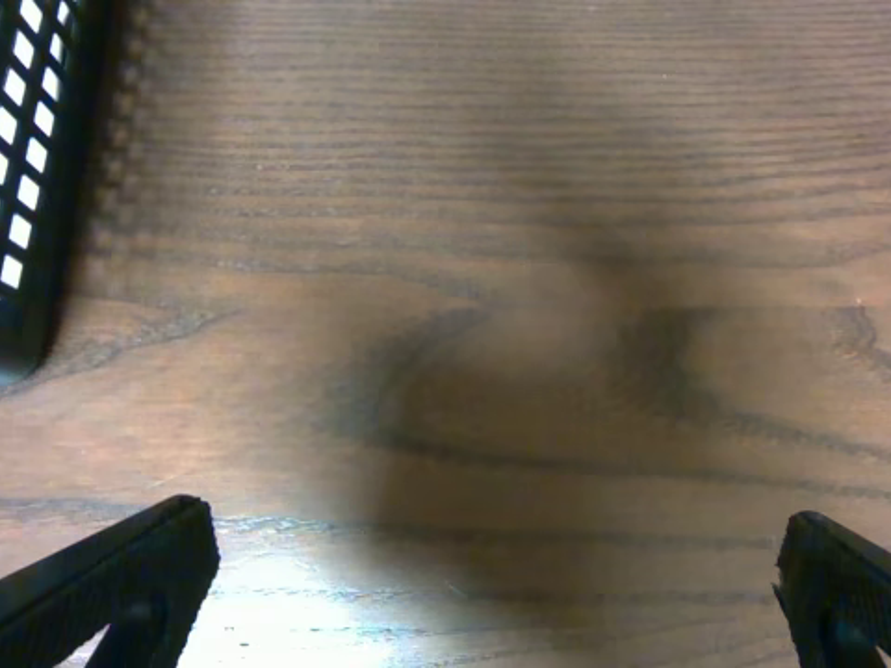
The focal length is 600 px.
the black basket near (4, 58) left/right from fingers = 134mm left
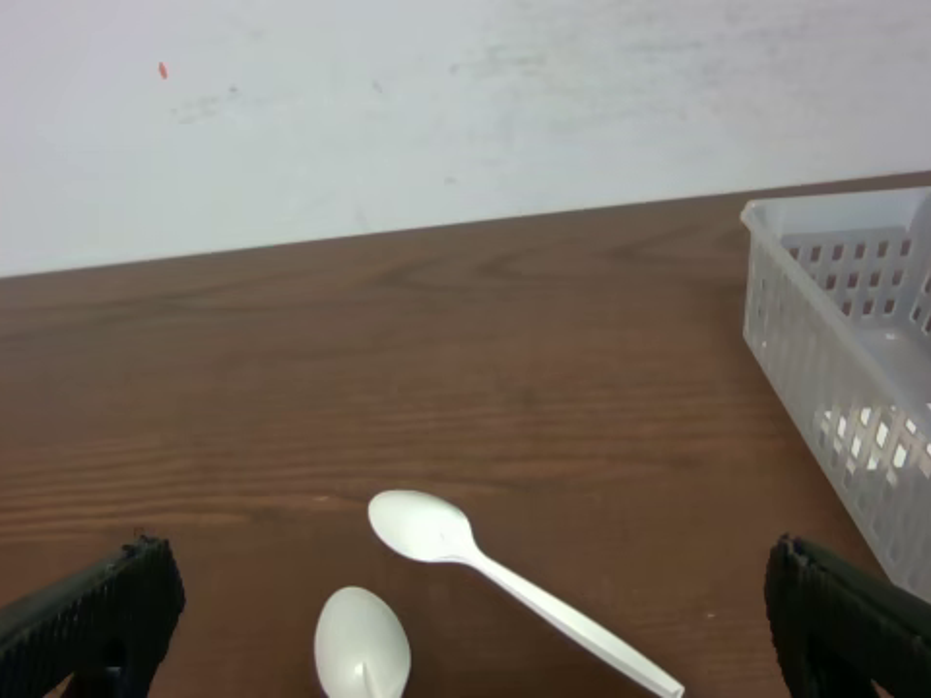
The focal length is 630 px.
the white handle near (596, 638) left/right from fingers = 54mm right
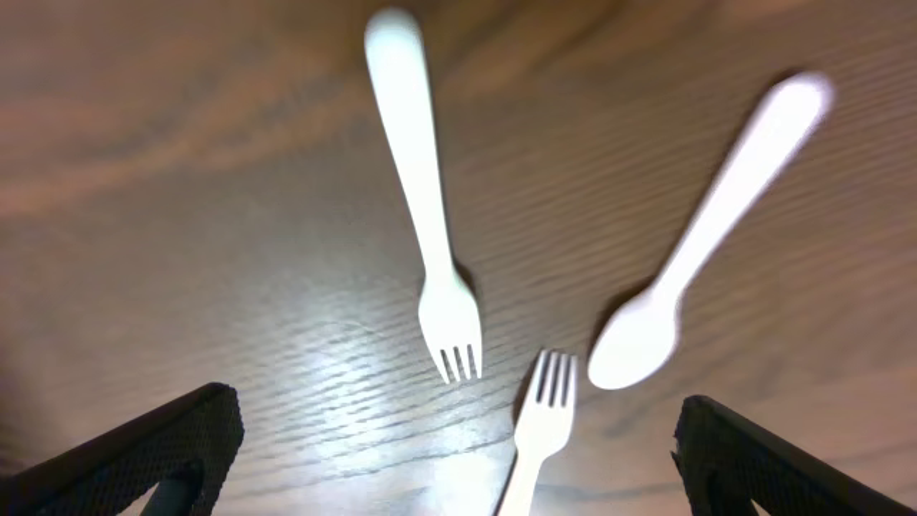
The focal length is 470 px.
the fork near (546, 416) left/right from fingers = 44mm right
